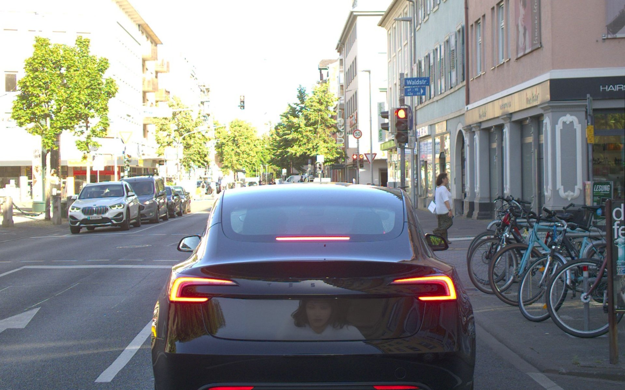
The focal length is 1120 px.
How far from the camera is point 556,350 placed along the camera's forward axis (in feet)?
31.7

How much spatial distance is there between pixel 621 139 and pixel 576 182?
5.90 meters

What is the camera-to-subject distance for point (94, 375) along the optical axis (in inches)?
340

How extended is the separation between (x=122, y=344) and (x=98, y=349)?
0.79 feet

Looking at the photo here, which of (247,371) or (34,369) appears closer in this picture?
(247,371)

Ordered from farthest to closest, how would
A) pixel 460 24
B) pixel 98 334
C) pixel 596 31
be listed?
pixel 460 24 > pixel 596 31 > pixel 98 334

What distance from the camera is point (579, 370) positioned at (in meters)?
8.58

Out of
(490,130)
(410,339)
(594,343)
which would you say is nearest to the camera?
(410,339)

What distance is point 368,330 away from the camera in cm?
575

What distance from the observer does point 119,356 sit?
31.1 ft

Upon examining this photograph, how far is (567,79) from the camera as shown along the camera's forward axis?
89.3 ft

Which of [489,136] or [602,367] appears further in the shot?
[489,136]

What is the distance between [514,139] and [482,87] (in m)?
6.53

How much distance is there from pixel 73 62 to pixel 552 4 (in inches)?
887

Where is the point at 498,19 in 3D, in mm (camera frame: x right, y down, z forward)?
(6006, -5460, 35608)

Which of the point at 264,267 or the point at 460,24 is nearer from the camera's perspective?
the point at 264,267

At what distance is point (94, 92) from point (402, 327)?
4056 cm

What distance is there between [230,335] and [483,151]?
111ft

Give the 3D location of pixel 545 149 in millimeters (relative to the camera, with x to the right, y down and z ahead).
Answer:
(6334, -1104, 30087)

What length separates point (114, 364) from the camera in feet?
29.9

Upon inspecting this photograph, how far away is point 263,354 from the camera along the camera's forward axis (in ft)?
18.7

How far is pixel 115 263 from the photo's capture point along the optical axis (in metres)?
19.8

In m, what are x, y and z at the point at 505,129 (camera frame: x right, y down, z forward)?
(6.14, -1.92, 35.07)
